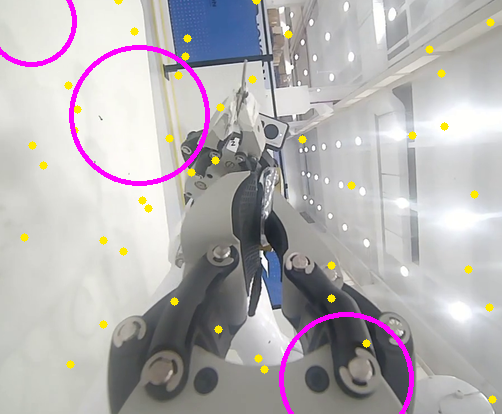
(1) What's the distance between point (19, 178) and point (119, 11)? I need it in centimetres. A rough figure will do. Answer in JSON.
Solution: {"value_cm": 38}
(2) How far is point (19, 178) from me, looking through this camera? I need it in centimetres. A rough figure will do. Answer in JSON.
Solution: {"value_cm": 24}
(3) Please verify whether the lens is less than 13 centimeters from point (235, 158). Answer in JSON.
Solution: {"value": false}
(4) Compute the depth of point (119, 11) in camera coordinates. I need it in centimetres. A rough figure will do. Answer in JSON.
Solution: {"value_cm": 45}
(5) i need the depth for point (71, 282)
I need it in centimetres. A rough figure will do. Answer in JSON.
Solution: {"value_cm": 30}
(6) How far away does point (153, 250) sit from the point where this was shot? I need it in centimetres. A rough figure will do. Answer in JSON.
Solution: {"value_cm": 56}
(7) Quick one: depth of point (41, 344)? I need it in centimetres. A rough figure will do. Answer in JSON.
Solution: {"value_cm": 25}
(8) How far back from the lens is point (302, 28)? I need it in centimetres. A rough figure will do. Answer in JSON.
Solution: {"value_cm": 616}
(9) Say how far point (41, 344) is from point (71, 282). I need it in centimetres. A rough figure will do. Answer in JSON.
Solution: {"value_cm": 7}
